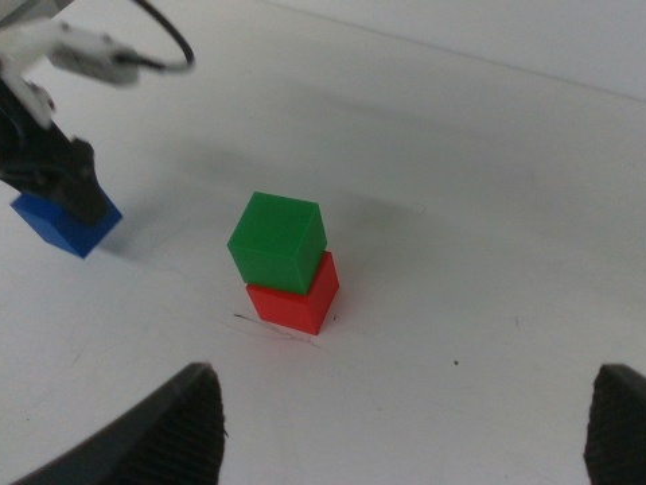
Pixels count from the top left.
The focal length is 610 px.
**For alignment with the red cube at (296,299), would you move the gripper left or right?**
left

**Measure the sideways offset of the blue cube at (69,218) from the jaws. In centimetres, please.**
24.6 to the left

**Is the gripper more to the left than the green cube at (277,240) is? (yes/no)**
no

